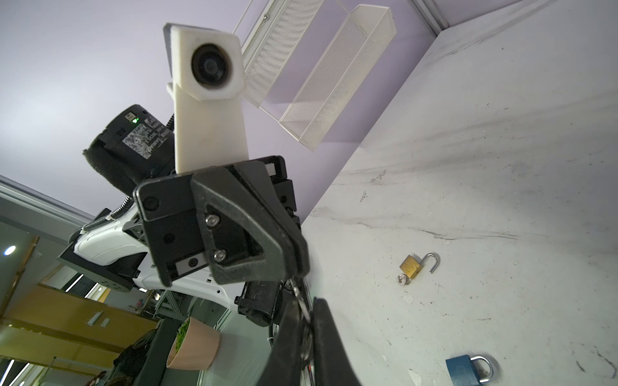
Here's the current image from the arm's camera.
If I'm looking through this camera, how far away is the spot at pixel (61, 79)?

20.0 inches

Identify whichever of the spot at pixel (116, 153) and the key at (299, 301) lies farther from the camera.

the spot at pixel (116, 153)

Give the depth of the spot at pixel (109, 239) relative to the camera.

12.1 inches

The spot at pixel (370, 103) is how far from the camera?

26.3 inches

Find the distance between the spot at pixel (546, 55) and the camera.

12.8 inches

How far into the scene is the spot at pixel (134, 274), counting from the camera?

15.2 inches

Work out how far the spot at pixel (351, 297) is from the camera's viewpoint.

15.6 inches

